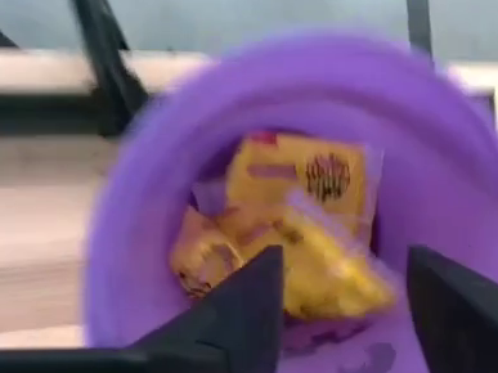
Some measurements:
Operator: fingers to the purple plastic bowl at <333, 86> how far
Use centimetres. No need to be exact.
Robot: About 8cm straight-line.
